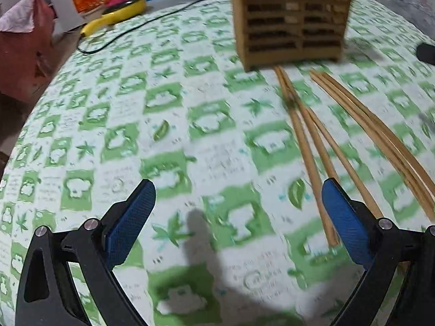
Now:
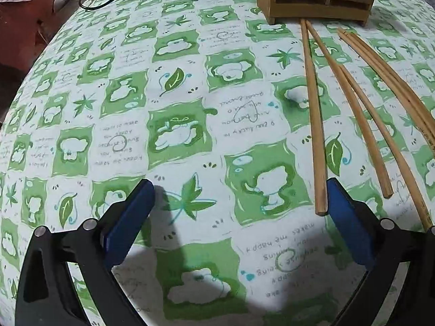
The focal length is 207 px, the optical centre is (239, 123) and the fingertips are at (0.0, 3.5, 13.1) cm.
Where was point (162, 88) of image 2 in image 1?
[151, 139]
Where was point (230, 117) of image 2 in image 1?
[207, 164]
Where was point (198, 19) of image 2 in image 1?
[182, 71]
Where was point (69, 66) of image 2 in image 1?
[70, 112]
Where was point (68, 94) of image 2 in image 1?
[71, 139]
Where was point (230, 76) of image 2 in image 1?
[208, 127]
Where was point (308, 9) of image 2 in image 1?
[281, 54]
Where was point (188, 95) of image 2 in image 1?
[172, 145]
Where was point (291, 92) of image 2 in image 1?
[260, 138]
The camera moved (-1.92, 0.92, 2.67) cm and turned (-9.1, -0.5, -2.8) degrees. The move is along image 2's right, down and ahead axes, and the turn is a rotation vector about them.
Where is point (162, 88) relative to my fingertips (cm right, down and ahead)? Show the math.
Same point in image 1: (151, 139)
Lens distortion: too large to triangulate
Depth by eye ≈ 15.3 cm
Right of the camera ≈ -6.1 cm
Down from the camera ≈ -2.7 cm
Offset = (right, down, depth) − fingertips = (-6.1, -2.7, 15.3) − (0.0, 3.5, 13.1) = (-6.1, -6.2, 2.2) cm
Between the fingers? no
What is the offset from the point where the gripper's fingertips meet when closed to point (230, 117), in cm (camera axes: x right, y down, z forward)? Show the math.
Same point in image 1: (207, 164)
Lens distortion: small
Corrected for the turn = (207, 164) rotated by (9.1, 0.5, 2.8) degrees = (208, 129)
Parallax in x = 208 − 230 = -22 px
Pixels from centre = 208 − 239 = -31 px
Depth = (focal length × move right − pixels from centre × move ahead) ÷ parallax = (207 × (-1.92) − (-31) × 2.67) ÷ (-22) = (-397.44 − (-82.77)) ÷ (-22) = -314.67 ÷ (-22) = 14.3 cm
Right of the camera = (x − centre x) × depth ÷ focal length = (230 − 239) × 14.3 ÷ 207 = -0.6 cm
Down from the camera = (y − centre y) × depth ÷ focal length = (117 − 123) × 14.3 ÷ 207 = -0.4 cm
Offset = (right, down, depth) − fingertips = (-0.6, -0.4, 14.3) − (0.0, 3.5, 13.1) = (-0.6, -3.9, 1.2) cm
Between the fingers? no
